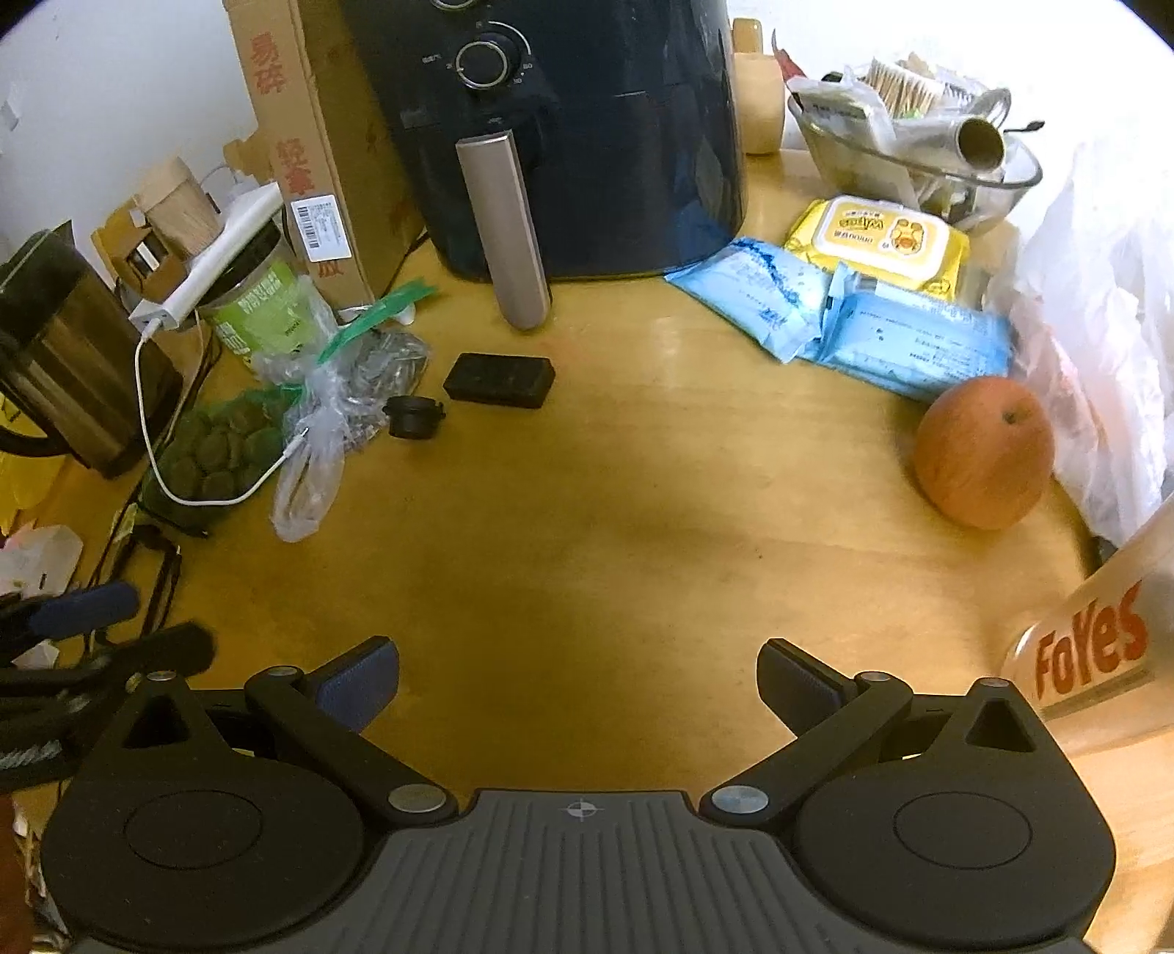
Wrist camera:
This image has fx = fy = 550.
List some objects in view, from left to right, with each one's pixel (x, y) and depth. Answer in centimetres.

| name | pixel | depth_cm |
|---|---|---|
| white power strip | [248, 214] | 33.4 |
| green labeled jar | [258, 304] | 36.6 |
| clear plastic bag | [343, 381] | 35.4 |
| brown cardboard box | [353, 218] | 35.4 |
| small black plastic cap | [410, 417] | 32.4 |
| black air fryer | [536, 140] | 28.1 |
| blue wipes packet | [777, 298] | 32.2 |
| yellow wipes packet | [897, 245] | 30.0 |
| blue wipes packet | [910, 343] | 26.7 |
| glass bowl | [974, 202] | 28.9 |
| orange round fruit | [984, 453] | 20.4 |

